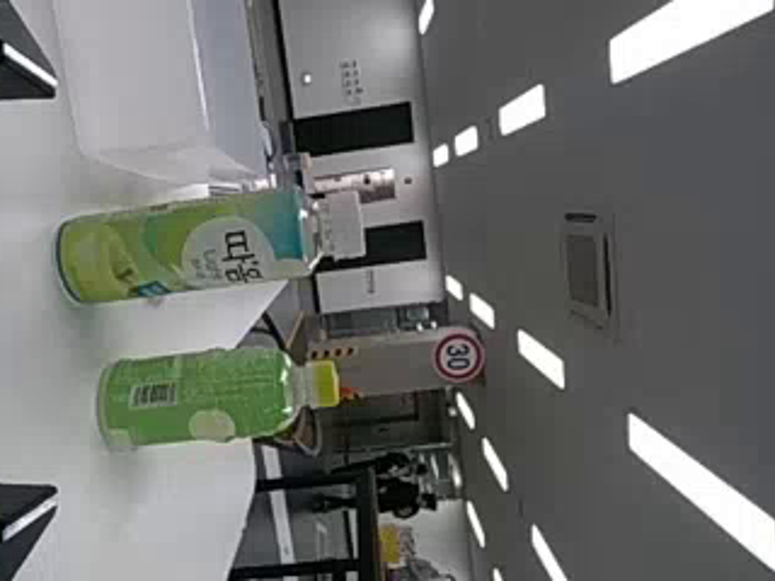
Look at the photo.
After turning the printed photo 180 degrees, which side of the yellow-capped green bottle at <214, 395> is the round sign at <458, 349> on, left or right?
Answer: left
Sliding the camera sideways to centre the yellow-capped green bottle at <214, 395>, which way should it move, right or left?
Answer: left
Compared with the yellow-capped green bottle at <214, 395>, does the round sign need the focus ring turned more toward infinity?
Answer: yes
